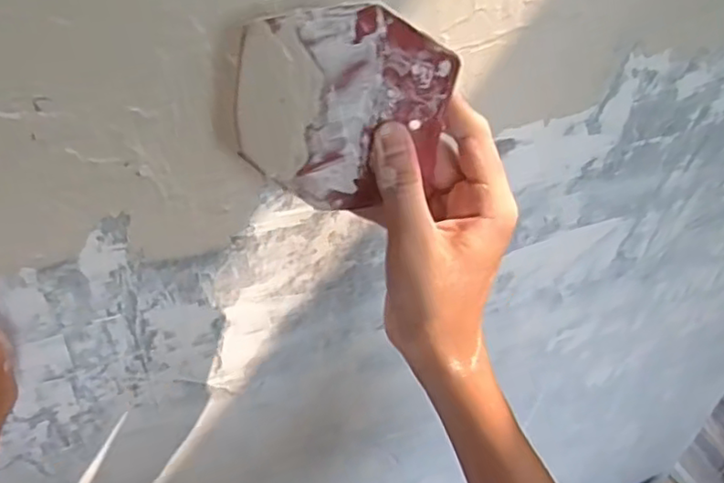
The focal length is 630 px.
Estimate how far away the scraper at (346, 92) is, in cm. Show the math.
Edges: (236, 92), (453, 92)
Physical size: about 10.2 cm
Apparent size = 453 - 236 = 217 px
Depth = focal length * physical size / apparent size = 630 * 10.2 / 217 = 29.6 cm
